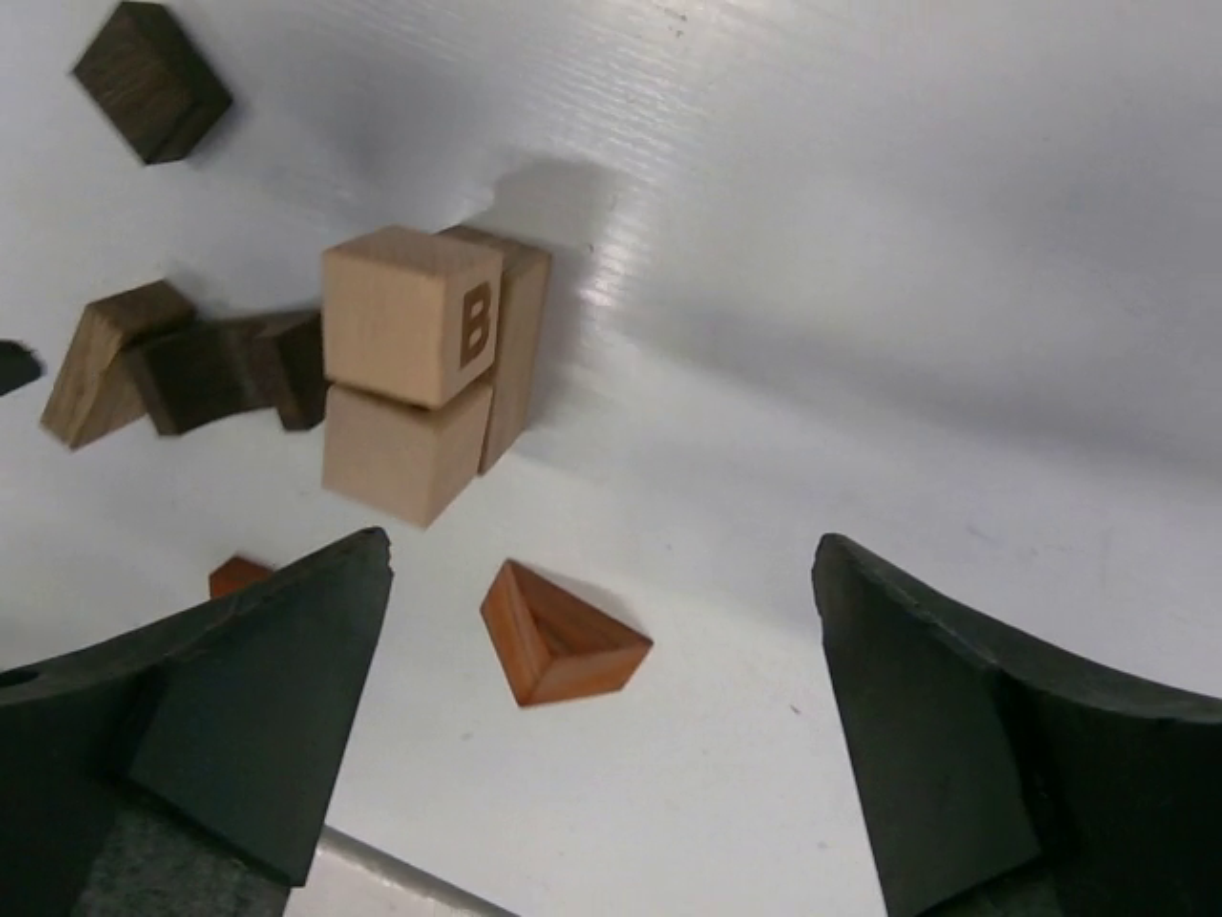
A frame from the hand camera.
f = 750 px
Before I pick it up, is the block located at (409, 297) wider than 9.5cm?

Nope.

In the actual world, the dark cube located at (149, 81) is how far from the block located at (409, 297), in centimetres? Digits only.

11.4

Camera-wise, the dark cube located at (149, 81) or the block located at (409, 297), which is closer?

block

